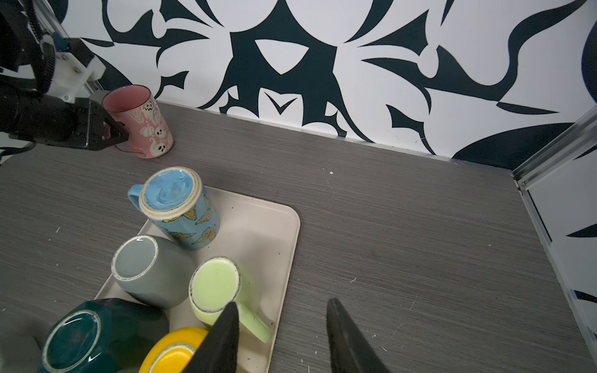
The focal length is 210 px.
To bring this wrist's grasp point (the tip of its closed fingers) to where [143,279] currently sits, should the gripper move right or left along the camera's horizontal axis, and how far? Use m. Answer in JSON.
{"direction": "left", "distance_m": 0.169}

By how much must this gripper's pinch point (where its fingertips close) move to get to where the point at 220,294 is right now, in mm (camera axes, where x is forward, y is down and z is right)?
(133, 57, -74)

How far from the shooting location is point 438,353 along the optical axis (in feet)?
0.938

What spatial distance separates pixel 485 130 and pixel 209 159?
61.1cm

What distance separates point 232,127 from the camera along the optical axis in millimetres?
541

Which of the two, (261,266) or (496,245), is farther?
(496,245)

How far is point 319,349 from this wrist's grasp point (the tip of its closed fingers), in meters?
0.252

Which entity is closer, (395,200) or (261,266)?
(261,266)

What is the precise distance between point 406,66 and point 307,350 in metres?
0.492

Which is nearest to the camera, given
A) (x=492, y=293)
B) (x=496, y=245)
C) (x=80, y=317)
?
(x=80, y=317)

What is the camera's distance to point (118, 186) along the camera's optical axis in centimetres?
43.3

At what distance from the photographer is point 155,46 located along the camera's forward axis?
0.512 meters

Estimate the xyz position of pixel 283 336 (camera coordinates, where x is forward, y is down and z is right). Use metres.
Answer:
(0.296, 0.196, -0.006)

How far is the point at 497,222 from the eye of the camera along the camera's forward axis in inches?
15.61

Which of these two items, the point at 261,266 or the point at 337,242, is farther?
the point at 337,242

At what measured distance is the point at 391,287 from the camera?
33.2cm

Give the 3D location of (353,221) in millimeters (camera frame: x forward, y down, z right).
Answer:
(396, 59, 125)

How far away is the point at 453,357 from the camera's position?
28.4 cm

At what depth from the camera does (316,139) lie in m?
0.520

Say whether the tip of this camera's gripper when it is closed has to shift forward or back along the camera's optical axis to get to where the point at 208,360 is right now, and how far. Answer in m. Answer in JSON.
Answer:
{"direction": "back", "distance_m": 0.029}

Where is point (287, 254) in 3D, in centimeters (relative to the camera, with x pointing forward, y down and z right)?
(35.8, 10.6, 0.0)

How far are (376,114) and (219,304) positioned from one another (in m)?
0.480

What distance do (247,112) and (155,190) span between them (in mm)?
361

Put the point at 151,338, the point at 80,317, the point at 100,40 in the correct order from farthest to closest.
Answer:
the point at 100,40
the point at 151,338
the point at 80,317

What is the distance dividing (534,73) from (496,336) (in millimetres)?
410

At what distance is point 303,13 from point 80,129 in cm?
40.8

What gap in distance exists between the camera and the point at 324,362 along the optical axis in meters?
0.280
